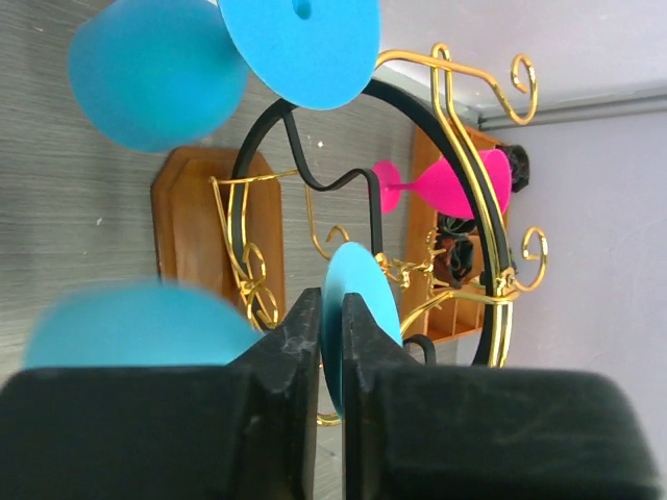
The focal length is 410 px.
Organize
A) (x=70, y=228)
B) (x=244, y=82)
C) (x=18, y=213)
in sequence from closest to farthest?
(x=244, y=82) → (x=18, y=213) → (x=70, y=228)

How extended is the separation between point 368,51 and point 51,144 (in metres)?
0.269

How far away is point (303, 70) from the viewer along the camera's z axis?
0.144 metres

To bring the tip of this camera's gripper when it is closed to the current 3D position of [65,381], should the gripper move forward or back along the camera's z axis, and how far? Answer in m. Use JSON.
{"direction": "back", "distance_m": 0.115}

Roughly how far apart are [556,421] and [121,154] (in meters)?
0.380

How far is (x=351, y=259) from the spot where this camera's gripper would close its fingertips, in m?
0.018

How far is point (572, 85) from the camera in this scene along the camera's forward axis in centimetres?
61.3

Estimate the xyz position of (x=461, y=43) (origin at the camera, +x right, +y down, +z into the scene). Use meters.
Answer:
(0.158, -0.258, 0.501)

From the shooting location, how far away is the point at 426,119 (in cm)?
22.9

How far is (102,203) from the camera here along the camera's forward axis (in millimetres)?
337

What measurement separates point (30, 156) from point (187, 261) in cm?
14.2

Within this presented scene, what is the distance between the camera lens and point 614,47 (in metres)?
0.483

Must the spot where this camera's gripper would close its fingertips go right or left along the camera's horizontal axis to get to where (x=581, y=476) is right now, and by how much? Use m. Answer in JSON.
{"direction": "right", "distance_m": 0.021}

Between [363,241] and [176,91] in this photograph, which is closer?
[176,91]

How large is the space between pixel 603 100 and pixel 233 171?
24.37 inches

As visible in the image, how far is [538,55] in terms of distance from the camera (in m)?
0.520

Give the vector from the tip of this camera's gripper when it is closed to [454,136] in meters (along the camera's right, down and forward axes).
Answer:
(0.068, -0.079, 0.070)

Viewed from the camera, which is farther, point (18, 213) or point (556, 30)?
point (556, 30)

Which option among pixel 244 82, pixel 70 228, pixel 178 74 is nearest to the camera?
pixel 178 74

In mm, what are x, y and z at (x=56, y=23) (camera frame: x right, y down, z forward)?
(-207, -171, 303)

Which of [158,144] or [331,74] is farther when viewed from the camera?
[158,144]

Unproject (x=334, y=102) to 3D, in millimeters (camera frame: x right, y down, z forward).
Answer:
(0, -57, 155)

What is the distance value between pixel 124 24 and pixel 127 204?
0.193 m

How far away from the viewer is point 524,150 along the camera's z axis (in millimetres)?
736

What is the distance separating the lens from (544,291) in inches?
29.44

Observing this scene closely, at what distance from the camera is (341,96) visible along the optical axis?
0.158 m
